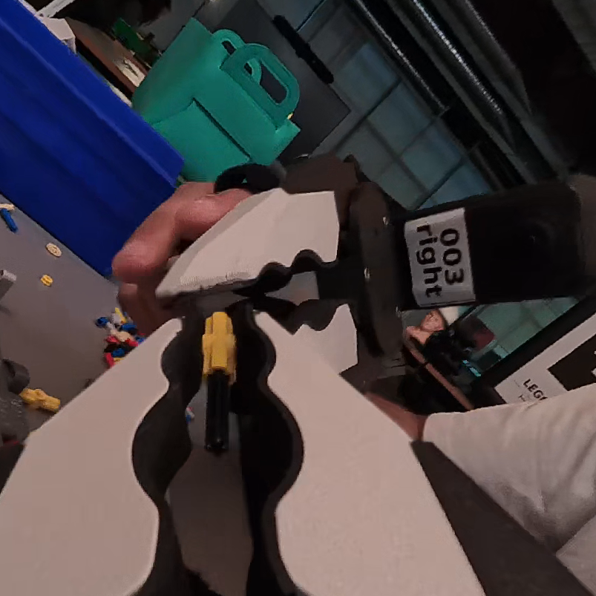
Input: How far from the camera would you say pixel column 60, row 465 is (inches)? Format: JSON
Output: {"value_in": 3.3}
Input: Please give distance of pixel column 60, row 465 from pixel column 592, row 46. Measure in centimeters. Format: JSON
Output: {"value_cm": 462.1}
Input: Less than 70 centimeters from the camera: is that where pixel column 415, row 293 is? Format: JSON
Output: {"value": true}
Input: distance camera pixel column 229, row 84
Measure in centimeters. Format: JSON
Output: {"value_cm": 138.8}
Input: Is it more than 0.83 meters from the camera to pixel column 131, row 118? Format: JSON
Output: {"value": false}
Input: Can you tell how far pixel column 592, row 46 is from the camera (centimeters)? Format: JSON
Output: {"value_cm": 411.5}
